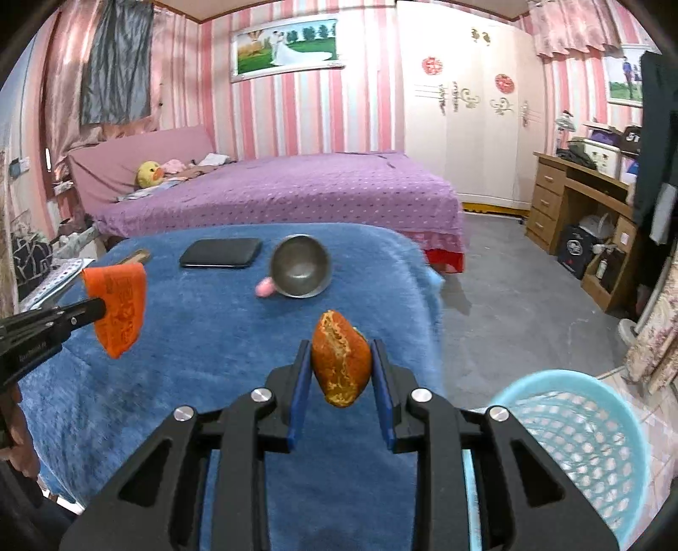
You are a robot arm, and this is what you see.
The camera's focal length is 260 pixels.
If you stretched a string from the spot at pixel (226, 215) straight to the spot at pixel (349, 235), how long would it be in centimeters?
80.3
What's the range from the camera to the phone case seen at (221, 253) in centimeters?
42.6
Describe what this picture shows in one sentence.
A black gripper holds a brown, bread-like item above a table covered in blue cloth, in a bedroom with striped pink wallpaper, a purple-covered bed and a white wardrobe.
What's the distance from my viewpoint to the orange wrapper seen at (119, 310) in centimeters?
17.0
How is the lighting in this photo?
The room is evenly and fairly brightly lit.
How long would a straight line from the orange wrapper seen at (119, 310) to the phone case seen at (221, 253) be in centimeters?
26.7
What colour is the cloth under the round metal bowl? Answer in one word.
Blue
